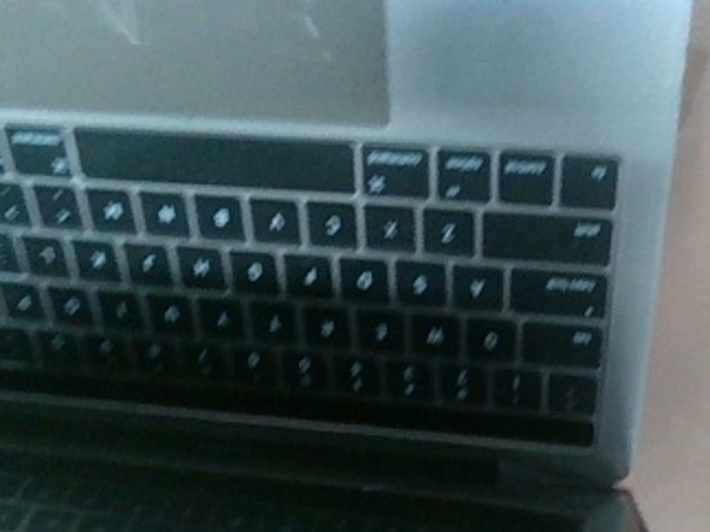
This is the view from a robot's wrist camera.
Hey, which is nearer the camera, the surface at column 154, row 262 or the surface at column 462, row 47?
surface at column 462, row 47
Estimate the distance from the camera to the surface at column 176, row 300. Report lengths in centimetres.
30.7
What's the distance from my viewpoint to the surface at column 212, row 168, in centimetres?
28.4
Tell me the distance from the viewpoint to the surface at column 91, row 280. Report lengths in centimetres.
31.4
If I'm looking through this camera, how far away is the surface at column 598, row 401, in centimetres?
27.8
